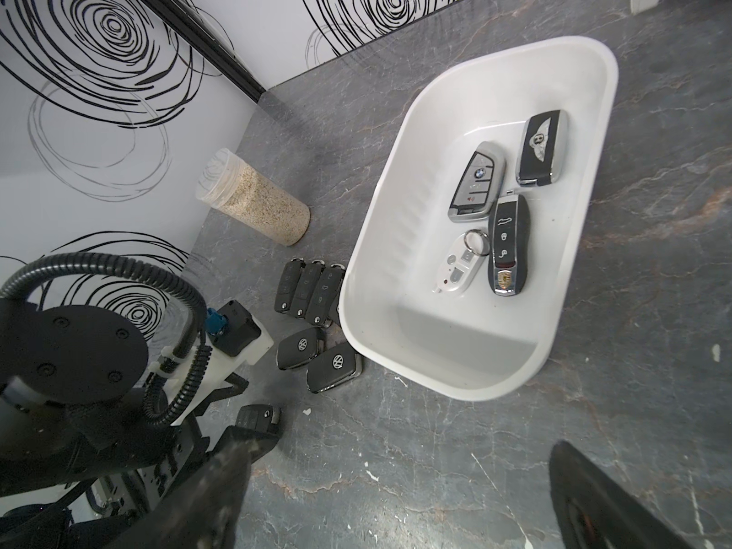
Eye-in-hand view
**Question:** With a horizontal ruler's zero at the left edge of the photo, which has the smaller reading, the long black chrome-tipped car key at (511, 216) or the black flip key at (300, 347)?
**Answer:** the black flip key

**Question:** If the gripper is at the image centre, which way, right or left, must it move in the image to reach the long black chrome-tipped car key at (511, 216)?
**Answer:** right

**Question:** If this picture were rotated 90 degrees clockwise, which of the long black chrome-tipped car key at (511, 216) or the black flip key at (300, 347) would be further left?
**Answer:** the black flip key

